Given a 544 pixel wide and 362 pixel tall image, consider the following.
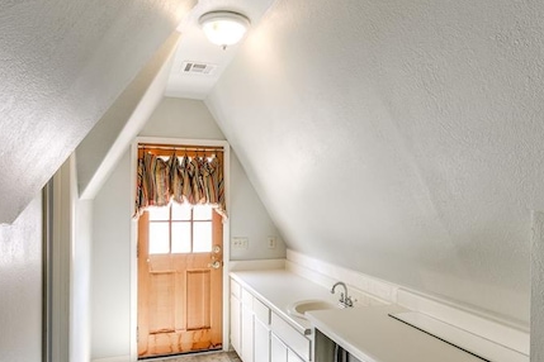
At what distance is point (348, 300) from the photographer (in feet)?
8.89

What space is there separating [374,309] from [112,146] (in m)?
1.91

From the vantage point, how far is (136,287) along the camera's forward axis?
3720 mm

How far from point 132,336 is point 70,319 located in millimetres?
1526

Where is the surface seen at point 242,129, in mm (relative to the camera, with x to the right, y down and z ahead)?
(-233, -406, 3213)

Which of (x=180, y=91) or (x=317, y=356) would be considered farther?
(x=180, y=91)

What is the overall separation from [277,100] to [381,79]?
0.93 meters

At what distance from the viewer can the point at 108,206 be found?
3.65 meters

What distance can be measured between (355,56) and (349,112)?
1.02ft

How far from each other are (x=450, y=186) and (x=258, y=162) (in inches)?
77.4

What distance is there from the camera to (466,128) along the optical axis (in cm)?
136

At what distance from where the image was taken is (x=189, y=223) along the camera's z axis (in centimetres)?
390

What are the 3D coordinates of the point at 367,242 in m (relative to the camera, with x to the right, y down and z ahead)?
(0.58, 0.38, 2.47)

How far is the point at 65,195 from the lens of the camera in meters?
2.29

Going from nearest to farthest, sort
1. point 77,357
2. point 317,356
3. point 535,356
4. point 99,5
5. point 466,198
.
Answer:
point 99,5 → point 535,356 → point 466,198 → point 317,356 → point 77,357

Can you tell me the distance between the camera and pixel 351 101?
176 cm

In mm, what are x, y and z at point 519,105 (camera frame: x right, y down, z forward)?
(701, -214, 1159)

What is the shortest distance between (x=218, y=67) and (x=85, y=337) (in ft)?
7.69

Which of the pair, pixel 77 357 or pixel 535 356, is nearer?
pixel 535 356

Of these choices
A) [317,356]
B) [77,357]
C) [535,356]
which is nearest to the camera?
[535,356]

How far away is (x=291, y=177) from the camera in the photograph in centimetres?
293

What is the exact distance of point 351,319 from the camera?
2.12 meters
